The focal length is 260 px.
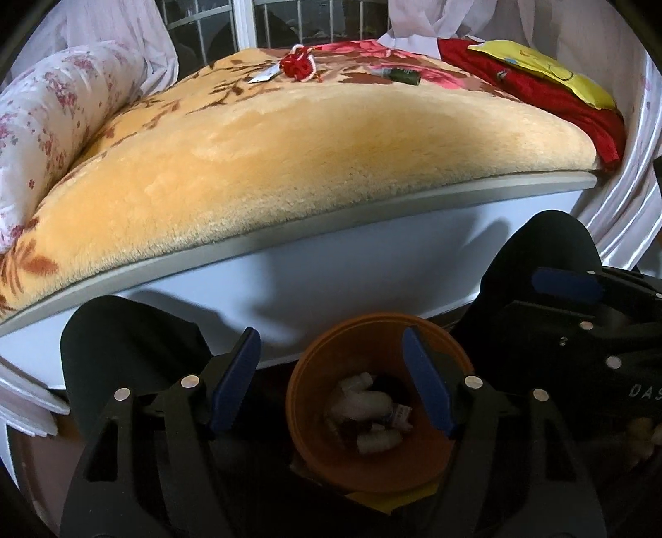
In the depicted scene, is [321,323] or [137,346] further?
[321,323]

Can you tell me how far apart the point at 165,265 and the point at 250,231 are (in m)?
0.08

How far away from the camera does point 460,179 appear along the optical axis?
18.6 cm

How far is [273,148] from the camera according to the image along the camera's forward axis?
146mm

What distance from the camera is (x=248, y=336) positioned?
10.0 cm

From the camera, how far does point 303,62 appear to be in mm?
288

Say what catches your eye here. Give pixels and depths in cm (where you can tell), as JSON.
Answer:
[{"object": "small dark green bottle", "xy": [404, 75], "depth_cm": 32.0}, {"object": "rolled floral quilt", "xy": [54, 112]}, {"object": "yellow pillow", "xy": [546, 70]}, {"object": "red cloth", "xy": [538, 91]}, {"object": "orange bin", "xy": [331, 364], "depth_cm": 38.2}]

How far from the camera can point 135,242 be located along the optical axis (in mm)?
134

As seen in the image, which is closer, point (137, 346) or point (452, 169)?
point (137, 346)

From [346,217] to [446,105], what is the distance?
0.459ft

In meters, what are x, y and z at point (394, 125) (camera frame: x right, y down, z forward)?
(0.043, -0.101, 0.156)

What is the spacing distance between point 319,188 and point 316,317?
0.750ft

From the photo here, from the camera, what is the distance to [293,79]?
32.4 cm

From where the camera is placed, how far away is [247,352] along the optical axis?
95 mm

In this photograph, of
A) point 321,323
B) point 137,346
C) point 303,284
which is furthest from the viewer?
point 321,323

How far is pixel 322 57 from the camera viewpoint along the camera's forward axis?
0.47 m

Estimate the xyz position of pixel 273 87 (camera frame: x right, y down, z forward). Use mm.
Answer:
(-88, -272, 303)

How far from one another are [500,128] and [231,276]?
0.965 ft
